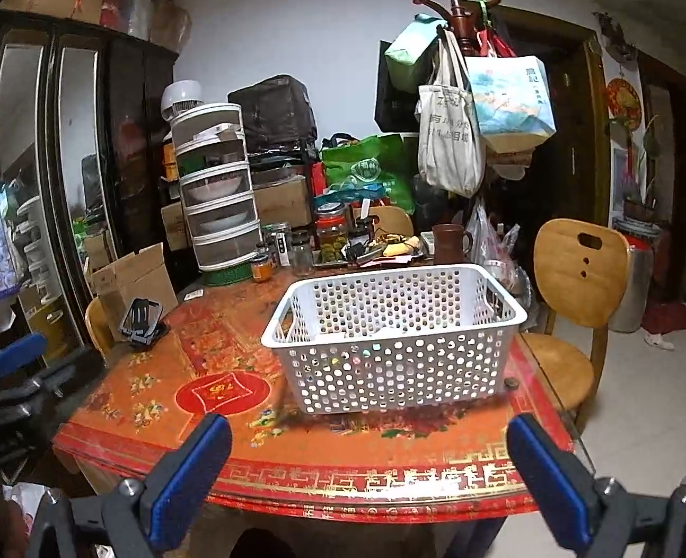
the spot at (170,103)/the spot at (482,347) farther from lens: The spot at (170,103)
the wooden chair at (574,295) ↔ the spot at (449,513) distance: 104cm
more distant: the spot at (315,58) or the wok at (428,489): Not visible
